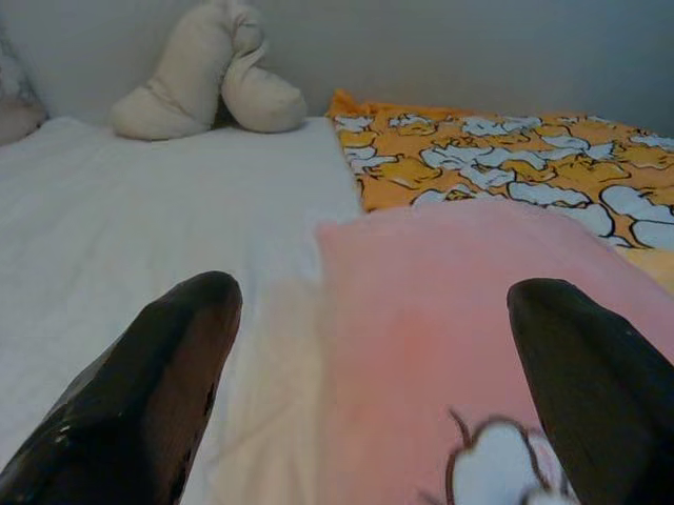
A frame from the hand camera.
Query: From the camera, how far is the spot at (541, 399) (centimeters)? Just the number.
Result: 9.0
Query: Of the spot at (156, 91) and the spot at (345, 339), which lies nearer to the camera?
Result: spot at (345, 339)
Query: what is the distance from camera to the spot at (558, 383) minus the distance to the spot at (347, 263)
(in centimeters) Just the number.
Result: -27.2
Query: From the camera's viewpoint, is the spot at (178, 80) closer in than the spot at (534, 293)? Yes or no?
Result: No.
